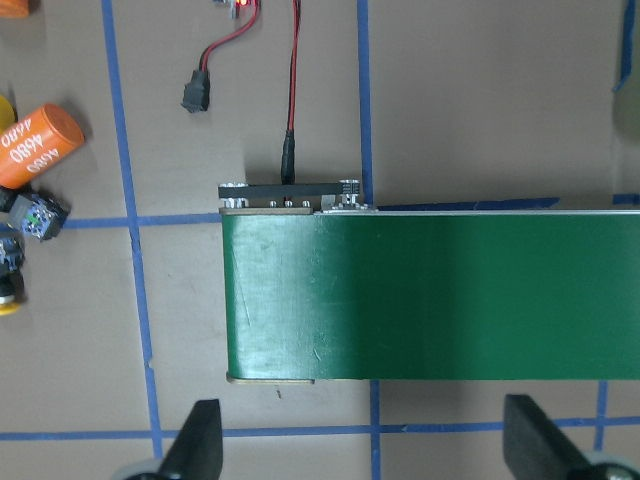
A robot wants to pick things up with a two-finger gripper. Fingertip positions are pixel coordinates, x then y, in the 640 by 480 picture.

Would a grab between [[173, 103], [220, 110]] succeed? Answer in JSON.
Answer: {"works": true}

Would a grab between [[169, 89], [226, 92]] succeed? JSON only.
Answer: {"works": true}

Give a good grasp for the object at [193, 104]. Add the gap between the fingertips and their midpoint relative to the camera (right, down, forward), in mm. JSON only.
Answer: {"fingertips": [[176, 89], [219, 93]], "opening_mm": 41, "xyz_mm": [-119, -144, 443]}

